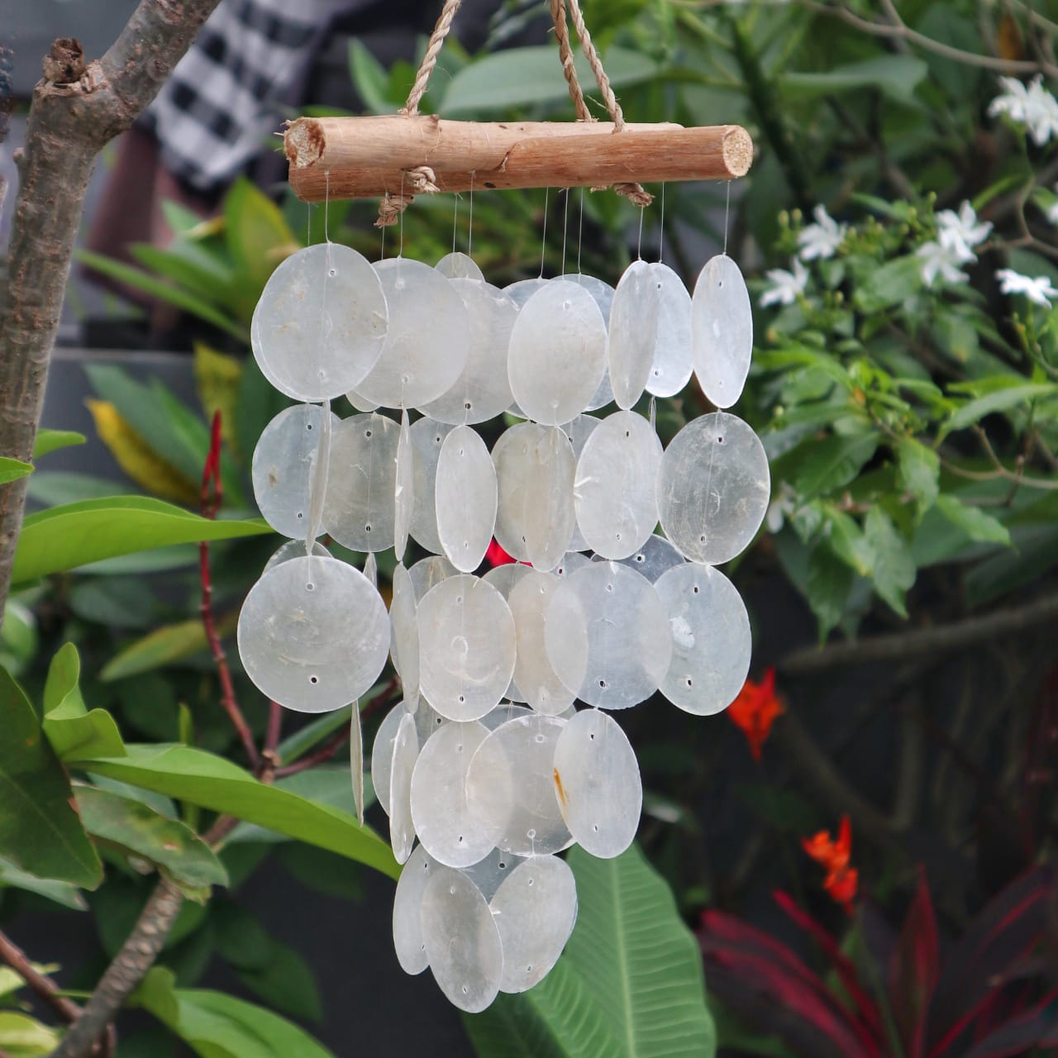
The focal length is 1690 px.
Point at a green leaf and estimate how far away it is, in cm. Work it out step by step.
Position in the image: (245, 798)
Endpoints: (80, 763), (397, 868)
Size in the image = √((397 − 80)² + (868 − 763)²) = 334 px
True size ≈ 12.9 cm
Distance from the camera = focal length × true size / size in the image = 1690 × 12.9 / 334 = 65.3 cm
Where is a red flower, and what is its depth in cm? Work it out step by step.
Position in the image: (756, 711)
Endpoints: (754, 759), (768, 669)
Size in the image = √((768 − 754)² + (759 − 669)²) = 91 px
True size ≈ 5.3 cm
Distance from the camera = focal length × true size / size in the image = 1690 × 5.3 / 91 = 98.4 cm
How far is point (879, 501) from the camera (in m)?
0.787
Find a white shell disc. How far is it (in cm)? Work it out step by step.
Position in the image: (713, 488)
Endpoints: (705, 563), (722, 412)
Size in the image = √((722 − 705)² + (563 − 412)²) = 152 px
True size ≈ 5.3 cm
Distance from the camera = focal length × true size / size in the image = 1690 × 5.3 / 152 = 58.9 cm
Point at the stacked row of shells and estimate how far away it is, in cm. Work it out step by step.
Position in the image: (513, 624)
Endpoints: (487, 1005), (502, 291)
Size in the image = √((502 − 487)² + (1005 − 291)²) = 714 px
True size ≈ 24.8 cm
Distance from the camera = focal length × true size / size in the image = 1690 × 24.8 / 714 = 58.7 cm
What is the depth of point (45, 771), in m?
0.637
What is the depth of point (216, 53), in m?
1.213
